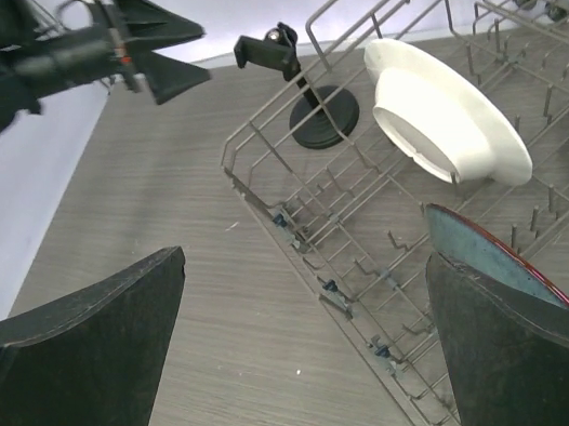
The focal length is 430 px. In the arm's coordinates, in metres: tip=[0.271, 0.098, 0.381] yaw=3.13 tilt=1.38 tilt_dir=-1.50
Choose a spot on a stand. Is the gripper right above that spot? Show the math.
Stand: at (272, 52)
Going straight down, the gripper lands at: (439, 376)
Error right in the image ≈ -0.123 m
Error up in the image ≈ 0.342 m
Image right, in the arm's axes = (cos(yaw), sin(yaw)) = (cos(3.13), sin(3.13)) = (-1.000, 0.012)
Image up, in the arm's axes = (-sin(yaw), cos(yaw)) = (-0.012, -1.000)
Move = error right × image right + error up × image up = -0.123 × (-1.000, 0.012) + 0.342 × (-0.012, -1.000) = (0.119, -0.343) m
Goal = tip + move = (0.271, 0.098) + (0.119, -0.343) = (0.390, -0.245) m
Length of the move = √(0.119² + (-0.343)²) = 0.363 m
Lined up (within 0.02 m)? 0.363 ≥ 0.02, so no
